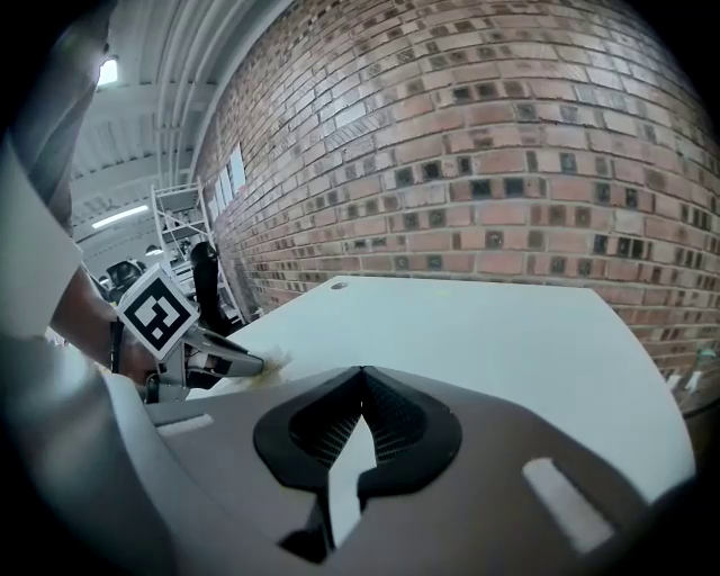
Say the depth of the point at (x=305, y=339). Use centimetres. 30.3 cm.
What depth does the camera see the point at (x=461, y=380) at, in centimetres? 16.5 cm.
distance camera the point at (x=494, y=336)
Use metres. 0.211 m.
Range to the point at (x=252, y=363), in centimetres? 19.6 cm.
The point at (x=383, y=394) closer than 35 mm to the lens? Nope.
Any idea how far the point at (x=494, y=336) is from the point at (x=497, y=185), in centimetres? 32.9 cm.
